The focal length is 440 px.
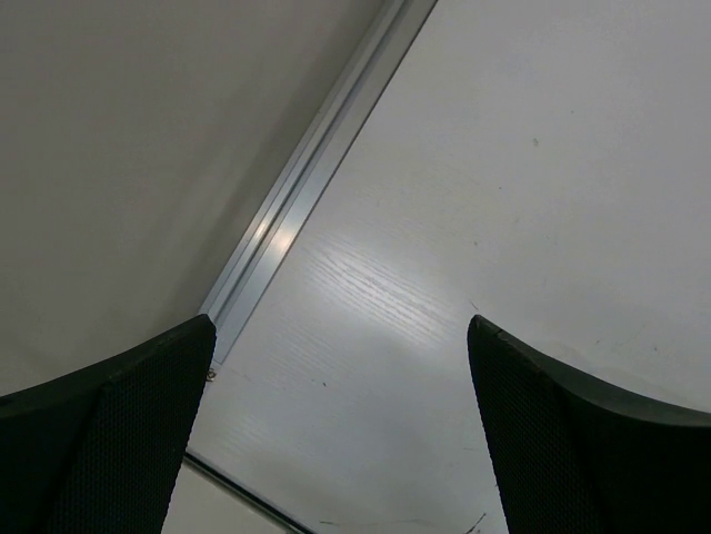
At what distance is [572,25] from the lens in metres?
0.432

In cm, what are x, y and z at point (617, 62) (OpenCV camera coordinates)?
(25.7, -20.5, 42.4)

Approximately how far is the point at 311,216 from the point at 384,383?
0.560 feet

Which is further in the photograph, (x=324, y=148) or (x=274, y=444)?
(x=324, y=148)

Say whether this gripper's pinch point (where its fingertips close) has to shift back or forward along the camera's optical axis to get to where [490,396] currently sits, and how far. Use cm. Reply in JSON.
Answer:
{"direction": "back", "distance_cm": 3.0}

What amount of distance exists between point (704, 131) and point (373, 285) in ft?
1.136

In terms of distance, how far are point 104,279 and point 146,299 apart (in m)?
0.048

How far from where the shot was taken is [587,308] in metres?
0.394

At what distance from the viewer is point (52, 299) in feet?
1.392

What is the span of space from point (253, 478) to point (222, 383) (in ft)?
0.295

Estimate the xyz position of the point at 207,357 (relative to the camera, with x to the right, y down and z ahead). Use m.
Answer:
(-0.047, 0.027, 0.138)

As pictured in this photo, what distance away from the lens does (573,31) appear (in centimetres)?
43.1

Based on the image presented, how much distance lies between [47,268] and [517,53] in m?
0.514

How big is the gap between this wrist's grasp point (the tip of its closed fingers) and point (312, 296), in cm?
26.3

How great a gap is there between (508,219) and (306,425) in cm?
26.7

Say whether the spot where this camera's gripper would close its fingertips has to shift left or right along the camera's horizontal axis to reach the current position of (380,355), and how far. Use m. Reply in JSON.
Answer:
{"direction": "right", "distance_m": 0.029}

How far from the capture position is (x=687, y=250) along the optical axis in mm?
396

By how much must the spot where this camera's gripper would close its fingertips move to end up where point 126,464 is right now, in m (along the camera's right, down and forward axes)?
(-0.043, 0.024, -0.058)

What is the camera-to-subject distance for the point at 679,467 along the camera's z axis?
52mm

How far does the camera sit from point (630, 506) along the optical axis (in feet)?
0.206

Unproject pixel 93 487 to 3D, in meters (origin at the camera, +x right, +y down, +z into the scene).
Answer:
(-0.049, 0.040, 0.080)

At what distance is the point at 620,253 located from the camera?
39.9cm

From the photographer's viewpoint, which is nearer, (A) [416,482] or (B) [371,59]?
(A) [416,482]

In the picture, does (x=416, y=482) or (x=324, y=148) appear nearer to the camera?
(x=416, y=482)

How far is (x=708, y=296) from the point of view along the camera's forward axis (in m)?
0.389
